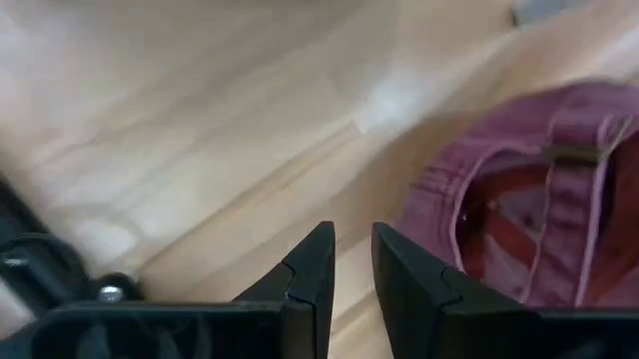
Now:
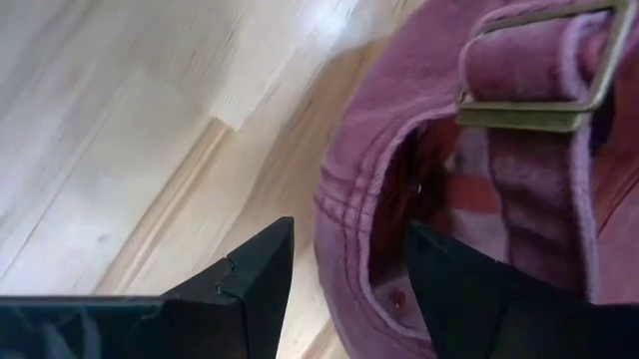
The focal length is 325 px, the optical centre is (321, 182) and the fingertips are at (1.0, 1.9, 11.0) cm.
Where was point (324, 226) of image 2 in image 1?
[426, 198]
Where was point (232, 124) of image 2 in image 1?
[361, 128]
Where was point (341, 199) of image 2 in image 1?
[445, 181]
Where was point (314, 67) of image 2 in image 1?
[415, 119]
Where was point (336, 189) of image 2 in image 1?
[442, 176]
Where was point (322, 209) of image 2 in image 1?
[425, 189]
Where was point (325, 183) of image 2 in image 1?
[431, 174]
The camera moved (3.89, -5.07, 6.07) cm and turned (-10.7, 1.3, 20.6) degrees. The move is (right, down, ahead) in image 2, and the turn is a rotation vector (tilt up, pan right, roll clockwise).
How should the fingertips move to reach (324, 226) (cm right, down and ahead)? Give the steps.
Match in image 1: (426, 198)
Lens distortion: small
Corrected for the turn = (426, 198) rotated by (10.7, -1.3, -20.6) degrees = (408, 101)
Shift in y = 101 − 226 = -125 px
Pixels from centre = 101 − 182 = -81 px
Depth = (focal length × move down − pixels from centre × move ahead) ÷ shift = (325 × (-5.07) − (-81) × 6.07) ÷ (-125) = (-1647.75 − (-491.67)) ÷ (-125) = -1156.08 ÷ (-125) = 9.2 cm
Right of the camera = (x − centre x) × depth ÷ focal length = (324 − 321) × 9.2 ÷ 325 = 0.1 cm
Down from the camera = (y − centre y) × depth ÷ focal length = (226 − 182) × 9.2 ÷ 325 = 1.2 cm
Offset = (right, down, depth) − fingertips = (0.1, 1.2, 9.2) − (1.0, 1.9, 11.0) = (-0.9, -0.7, -1.8) cm
Would the fingertips close on that exact spot? maybe
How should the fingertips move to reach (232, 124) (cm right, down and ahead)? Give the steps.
Match in image 1: (361, 128)
Lens distortion: small
Corrected for the turn = (361, 128) rotated by (10.7, -1.3, -20.6) degrees = (322, 54)
Shift in x = 322 − 232 = 90 px
Pixels from centre = 322 − 321 = 1 px
Depth = (focal length × move right − pixels from centre × move ahead) ÷ shift = (325 × 3.89 − 1 × 6.07) ÷ 90 = (1264.25 − 6.07) ÷ 90 = 1258.18 ÷ 90 = 14.0 cm
Right of the camera = (x − centre x) × depth ÷ focal length = (232 − 321) × 14.0 ÷ 325 = -3.8 cm
Down from the camera = (y − centre y) × depth ÷ focal length = (124 − 182) × 14.0 ÷ 325 = -2.5 cm
Offset = (right, down, depth) − fingertips = (-3.8, -2.5, 14.0) − (1.0, 1.9, 11.0) = (-4.8, -4.4, 3.0) cm
Would the fingertips close on that exact spot? no
